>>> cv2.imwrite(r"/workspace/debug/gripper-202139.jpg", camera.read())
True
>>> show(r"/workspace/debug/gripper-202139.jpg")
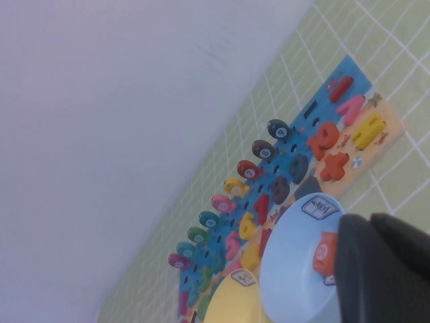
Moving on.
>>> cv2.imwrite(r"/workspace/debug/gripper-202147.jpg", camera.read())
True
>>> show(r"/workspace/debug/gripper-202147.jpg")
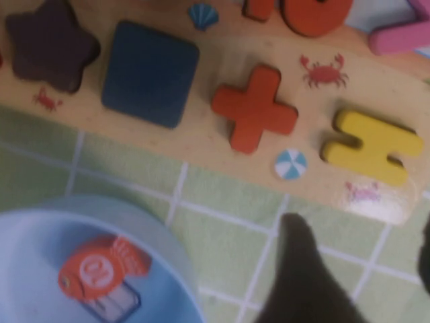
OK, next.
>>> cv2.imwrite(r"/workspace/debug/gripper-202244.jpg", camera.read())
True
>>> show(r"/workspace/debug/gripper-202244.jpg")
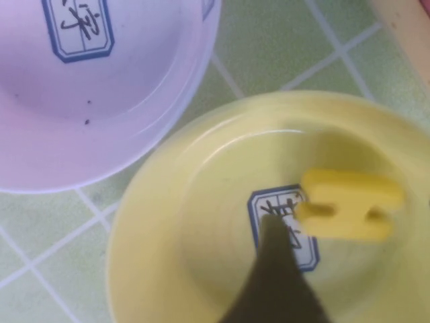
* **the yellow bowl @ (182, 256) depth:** 17.9cm
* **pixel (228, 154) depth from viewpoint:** 16.8cm
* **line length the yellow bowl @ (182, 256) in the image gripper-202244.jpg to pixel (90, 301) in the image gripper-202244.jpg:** 5.2cm
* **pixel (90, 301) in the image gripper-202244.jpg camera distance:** 19.1cm
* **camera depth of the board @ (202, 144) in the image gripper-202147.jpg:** 18.4cm
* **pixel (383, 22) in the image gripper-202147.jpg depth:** 16.5cm
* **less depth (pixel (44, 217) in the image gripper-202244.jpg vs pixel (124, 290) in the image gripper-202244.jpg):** pixel (124, 290) in the image gripper-202244.jpg
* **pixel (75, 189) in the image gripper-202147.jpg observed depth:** 19.8cm
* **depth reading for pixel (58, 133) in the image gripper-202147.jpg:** 19.0cm
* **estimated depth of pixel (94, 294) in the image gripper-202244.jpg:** 19.0cm
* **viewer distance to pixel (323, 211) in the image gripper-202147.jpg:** 19.0cm
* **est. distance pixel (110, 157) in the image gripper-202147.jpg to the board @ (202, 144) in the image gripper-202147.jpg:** 4.5cm
